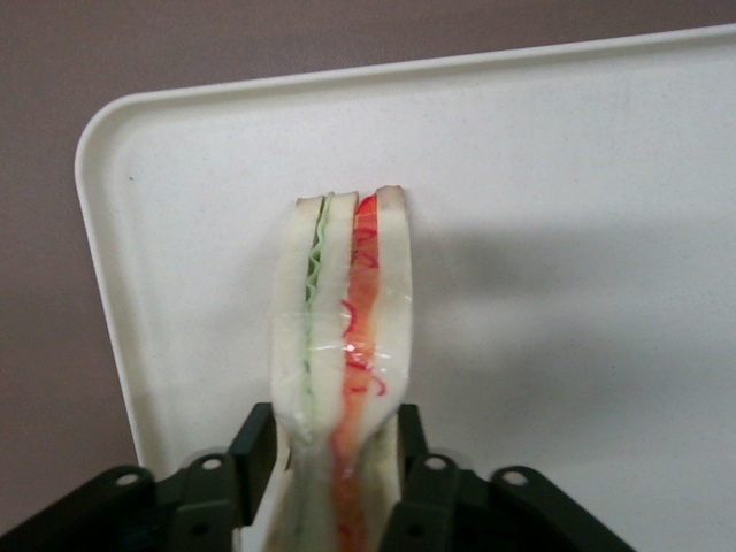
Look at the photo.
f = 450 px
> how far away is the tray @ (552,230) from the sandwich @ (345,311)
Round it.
roughly 10 centimetres
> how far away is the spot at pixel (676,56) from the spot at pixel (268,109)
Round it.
roughly 17 centimetres
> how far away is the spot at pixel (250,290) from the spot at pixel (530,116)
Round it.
roughly 14 centimetres
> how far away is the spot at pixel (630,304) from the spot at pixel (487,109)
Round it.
roughly 11 centimetres
